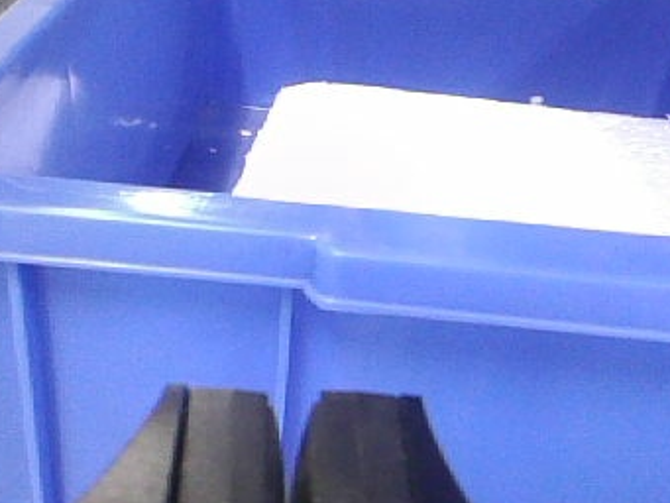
Q: distance from camera to the blue crate seen at [443, 348]? (Unit: centimetres)
A: That's 23.6 cm.
Q: camera to the white foam slab seen at [521, 160] distance pls
(Unit: centimetres)
A: About 46.8 cm.
Q: Report the point-to-point distance between the white foam slab seen at [521, 160] and the blue crate seen at [443, 348]. (Unit: centimetres)
A: Estimated: 25.0 cm.
Q: How far does the camera sit from the point at [610, 250]? (Unit: centimetres)
A: That's 21.5 cm.
Q: Is the point at [75, 42] less than 20 cm out from the lens?
A: No
Q: Determine whether the point at [73, 464] is positioned farther from the camera than the point at [246, 89].
A: No
Q: For the point at [83, 97] and the point at [142, 468], whose distance to the camera is larger?
A: Looks like the point at [83, 97].
Q: So how far away from us is the point at [193, 250] in this picture? (Unit: centimetres)
A: Around 21.0 cm.
